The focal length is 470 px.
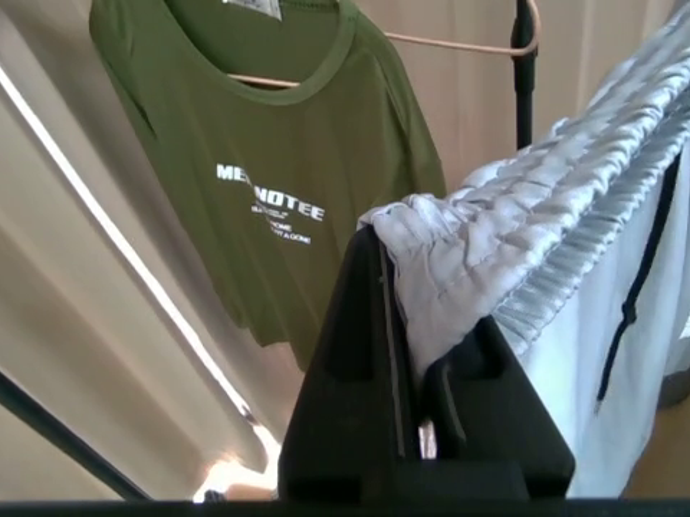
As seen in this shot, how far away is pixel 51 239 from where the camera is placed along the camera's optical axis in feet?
2.04

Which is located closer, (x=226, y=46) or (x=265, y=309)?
(x=226, y=46)

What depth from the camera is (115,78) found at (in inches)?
20.05

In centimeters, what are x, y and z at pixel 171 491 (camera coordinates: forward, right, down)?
(98.2, -35.7, 48.2)

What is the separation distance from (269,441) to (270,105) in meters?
0.79

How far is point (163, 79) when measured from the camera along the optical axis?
1.534 feet

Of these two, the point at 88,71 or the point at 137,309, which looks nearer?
the point at 88,71

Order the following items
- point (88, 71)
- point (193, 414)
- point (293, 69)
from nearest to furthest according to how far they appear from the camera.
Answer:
point (293, 69)
point (88, 71)
point (193, 414)

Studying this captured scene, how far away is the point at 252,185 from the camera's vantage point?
50.7 cm

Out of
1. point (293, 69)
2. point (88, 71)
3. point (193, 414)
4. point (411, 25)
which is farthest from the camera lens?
point (193, 414)

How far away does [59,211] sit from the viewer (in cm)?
59.0

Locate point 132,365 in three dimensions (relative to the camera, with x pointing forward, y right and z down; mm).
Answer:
(805, -356, 180)

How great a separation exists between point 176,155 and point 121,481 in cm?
44.5

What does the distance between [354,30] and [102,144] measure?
373 millimetres

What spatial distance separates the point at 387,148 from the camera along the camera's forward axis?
34.8cm

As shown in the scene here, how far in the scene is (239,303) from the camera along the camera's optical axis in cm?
72.3

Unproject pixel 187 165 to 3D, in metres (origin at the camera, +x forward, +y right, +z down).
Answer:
(0.545, -0.179, -0.106)

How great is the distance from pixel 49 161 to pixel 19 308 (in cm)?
23.9

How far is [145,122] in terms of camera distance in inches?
20.92

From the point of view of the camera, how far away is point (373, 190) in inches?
15.04

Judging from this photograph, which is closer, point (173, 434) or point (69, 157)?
point (69, 157)

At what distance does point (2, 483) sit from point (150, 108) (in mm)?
674

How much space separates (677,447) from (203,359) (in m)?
0.91
